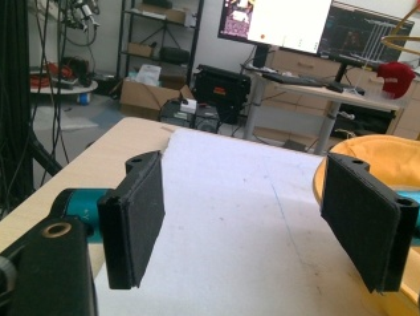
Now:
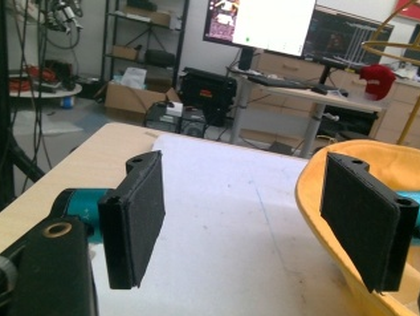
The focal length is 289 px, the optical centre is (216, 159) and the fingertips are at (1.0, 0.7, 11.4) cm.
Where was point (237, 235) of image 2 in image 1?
[253, 227]
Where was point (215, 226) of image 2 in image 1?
[231, 218]
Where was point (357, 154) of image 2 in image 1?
[373, 149]
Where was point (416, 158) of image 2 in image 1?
out of view
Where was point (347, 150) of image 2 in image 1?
[365, 145]
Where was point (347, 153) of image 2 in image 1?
[364, 148]
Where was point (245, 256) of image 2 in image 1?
[261, 248]
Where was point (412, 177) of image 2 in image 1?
out of view
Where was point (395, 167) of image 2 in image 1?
[414, 163]
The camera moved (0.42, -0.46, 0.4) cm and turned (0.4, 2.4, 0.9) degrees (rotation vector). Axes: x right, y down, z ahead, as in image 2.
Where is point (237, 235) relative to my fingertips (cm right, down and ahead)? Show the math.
Same point in image 1: (253, 227)
Lens distortion: small
With the camera's turn undone = (253, 227) rotated by (-0.4, -2.4, -0.9) degrees = (242, 228)
Disparity in y = 228 - 235 = -7 px, too small to triangulate
Depth ≈ 24.3 cm
Right of the camera = (x - centre x) × depth / focal length = (237 - 216) × 24.3 / 289 = 1.8 cm
Down from the camera = (y - centre y) × depth / focal length = (235 - 159) × 24.3 / 289 = 6.4 cm
Offset = (right, down, depth) - fingertips = (1.8, 6.4, 24.3) - (1.0, 0.7, 11.4) = (0.8, 5.7, 12.9) cm
Between the fingers? no
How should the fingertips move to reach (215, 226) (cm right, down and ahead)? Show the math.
Same point in image 1: (231, 218)
Lens distortion: small
With the camera's turn undone = (231, 218) rotated by (-0.4, -2.4, -0.9) degrees = (220, 220)
Disparity in y = 220 - 226 = -6 px, too small to triangulate
Depth ≈ 24.8 cm
Right of the camera = (x - centre x) × depth / focal length = (215 - 216) × 24.8 / 289 = -0.1 cm
Down from the camera = (y - centre y) × depth / focal length = (226 - 159) × 24.8 / 289 = 5.7 cm
Offset = (right, down, depth) - fingertips = (-0.1, 5.7, 24.8) - (1.0, 0.7, 11.4) = (-1.1, 5.0, 13.4) cm
Between the fingers? no
